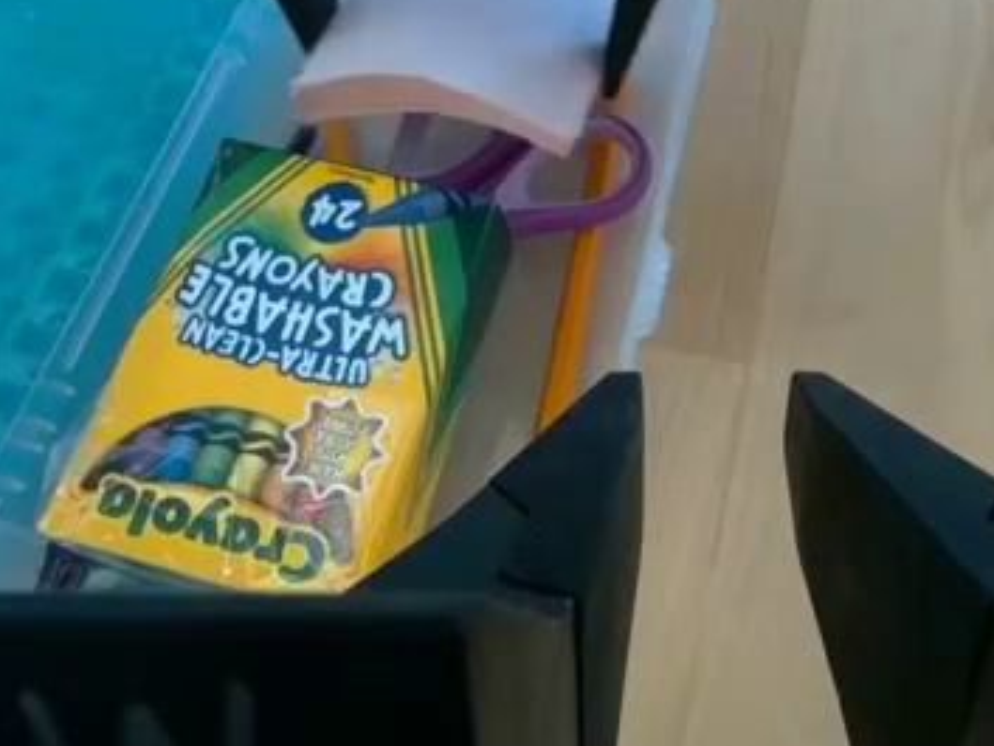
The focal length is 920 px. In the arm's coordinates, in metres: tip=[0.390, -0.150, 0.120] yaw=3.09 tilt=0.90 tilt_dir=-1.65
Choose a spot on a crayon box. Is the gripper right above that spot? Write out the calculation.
Crayon box: pixel (285, 364)
Going straight down, the gripper lands at: (656, 622)
Gap right in the image ≈ -0.081 m
Gap up in the image ≈ 0.044 m
Image right, in the arm's axes = (cos(yaw), sin(yaw)) = (cos(3.09), sin(3.09)) = (-0.999, 0.052)
Image up, in the arm's axes = (-sin(yaw), cos(yaw)) = (-0.052, -0.999)
Move = gap right × image right + gap up × image up = -0.081 × (-0.999, 0.052) + 0.044 × (-0.052, -0.999) = (0.079, -0.048) m
Goal = tip + move = (0.390, -0.150) + (0.079, -0.048) = (0.469, -0.198) m
Distance to move = √(0.079² + (-0.048)²) = 0.092 m
Lined up (within 0.02 m)? 0.092 ≥ 0.02, so no
